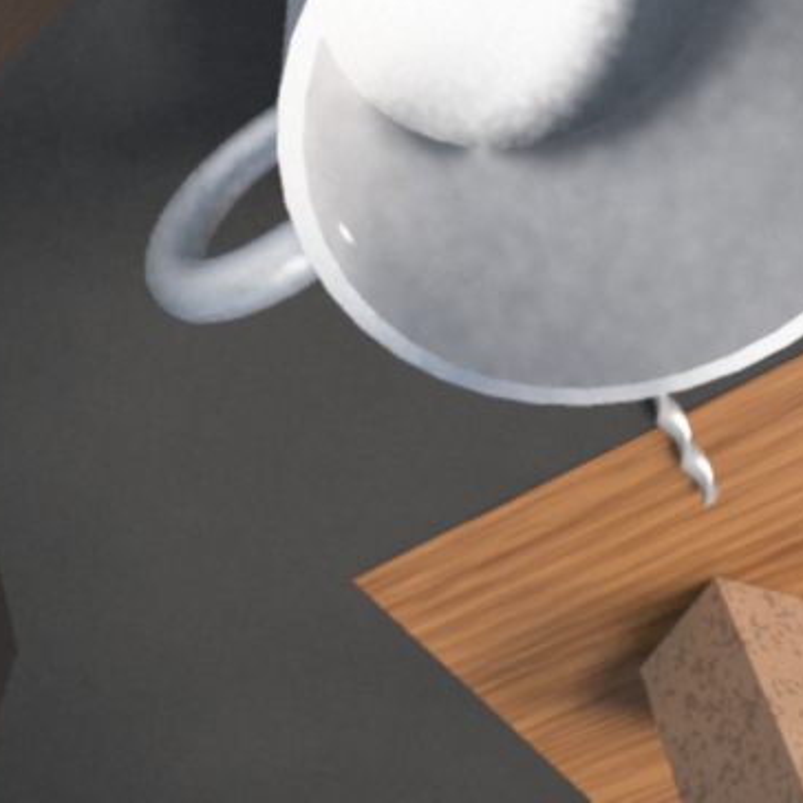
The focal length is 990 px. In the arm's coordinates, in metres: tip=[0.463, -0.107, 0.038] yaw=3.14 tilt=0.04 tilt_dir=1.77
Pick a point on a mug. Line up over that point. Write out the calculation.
Mug: at (596, 69)
Going straight down, the gripper lands at: (394, 352)
Error right in the image ≈ 0.045 m
Error up in the image ≈ 0.011 m
Image right, in the arm's axes = (cos(yaw), sin(yaw)) = (cos(3.14), sin(3.14)) = (-1.000, 0.002)
Image up, in the arm's axes = (-sin(yaw), cos(yaw)) = (-0.002, -1.000)
Move = error right × image right + error up × image up = 0.045 × (-1.000, 0.002) + 0.011 × (-0.002, -1.000) = (-0.045, -0.011) m
Target = tip + move = (0.463, -0.107) + (-0.045, -0.011) = (0.418, -0.118) m
Distance to move = √((-0.045)² + (-0.011)²) = 0.046 m
Lined up to begin with (within 0.02 m)? 0.046 ≥ 0.02, so no
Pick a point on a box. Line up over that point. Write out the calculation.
Box: at (755, 704)
Going straight down, the gripper lands at: (394, 352)
Error right in the image ≈ 0.103 m
Error up in the image ≈ -0.149 m
Image right, in the arm's axes = (cos(yaw), sin(yaw)) = (cos(3.14), sin(3.14)) = (-1.000, 0.002)
Image up, in the arm's axes = (-sin(yaw), cos(yaw)) = (-0.002, -1.000)
Move = error right × image right + error up × image up = 0.103 × (-1.000, 0.002) + (-0.149) × (-0.002, -1.000) = (-0.103, 0.149) m
Target = tip + move = (0.463, -0.107) + (-0.103, 0.149) = (0.360, 0.042) m
Distance to move = √((-0.103)² + 0.149²) = 0.181 m
Lined up to begin with (within 0.02 m)? 0.181 ≥ 0.02, so no
